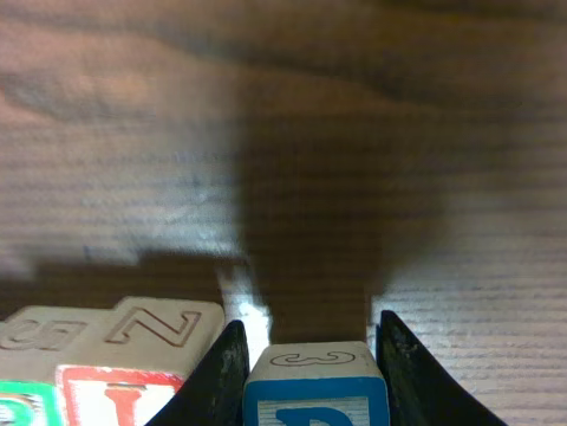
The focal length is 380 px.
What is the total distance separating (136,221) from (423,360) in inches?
3.13

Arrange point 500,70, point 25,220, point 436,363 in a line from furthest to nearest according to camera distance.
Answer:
point 25,220
point 500,70
point 436,363

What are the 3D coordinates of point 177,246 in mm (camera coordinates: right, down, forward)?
(-29, 9, 107)

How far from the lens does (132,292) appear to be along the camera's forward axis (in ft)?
0.369

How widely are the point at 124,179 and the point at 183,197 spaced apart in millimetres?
16

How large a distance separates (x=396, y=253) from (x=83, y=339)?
0.270 feet

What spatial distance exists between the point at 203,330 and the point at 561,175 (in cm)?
9.8

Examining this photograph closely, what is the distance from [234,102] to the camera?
95mm

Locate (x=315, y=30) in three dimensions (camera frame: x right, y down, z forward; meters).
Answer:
(0.008, -0.043, 0.089)

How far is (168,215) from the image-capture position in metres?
0.105

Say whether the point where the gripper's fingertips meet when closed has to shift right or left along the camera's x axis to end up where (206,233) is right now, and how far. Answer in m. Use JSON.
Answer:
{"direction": "left", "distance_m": 0.026}

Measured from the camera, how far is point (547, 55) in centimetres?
8.5

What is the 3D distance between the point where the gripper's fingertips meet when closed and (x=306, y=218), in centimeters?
3.4

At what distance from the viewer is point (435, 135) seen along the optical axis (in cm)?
9.2

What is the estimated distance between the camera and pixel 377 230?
10.0 cm

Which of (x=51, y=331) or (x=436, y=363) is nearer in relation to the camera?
(x=436, y=363)

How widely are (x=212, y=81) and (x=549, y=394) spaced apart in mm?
129

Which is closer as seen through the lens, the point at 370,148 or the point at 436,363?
the point at 436,363

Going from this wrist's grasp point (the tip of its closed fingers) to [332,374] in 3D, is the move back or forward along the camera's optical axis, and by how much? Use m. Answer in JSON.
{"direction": "back", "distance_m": 0.017}

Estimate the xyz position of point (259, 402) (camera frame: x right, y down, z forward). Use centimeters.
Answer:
(-0.5, 3.8, 7.7)

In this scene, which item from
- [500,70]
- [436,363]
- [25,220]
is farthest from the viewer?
[25,220]

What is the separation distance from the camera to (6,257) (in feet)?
0.373

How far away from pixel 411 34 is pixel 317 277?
0.065 metres

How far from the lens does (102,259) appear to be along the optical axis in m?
0.111

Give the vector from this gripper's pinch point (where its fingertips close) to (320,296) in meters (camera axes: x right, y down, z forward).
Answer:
(0.006, -0.011, 0.012)

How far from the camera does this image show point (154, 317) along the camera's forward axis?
103 mm
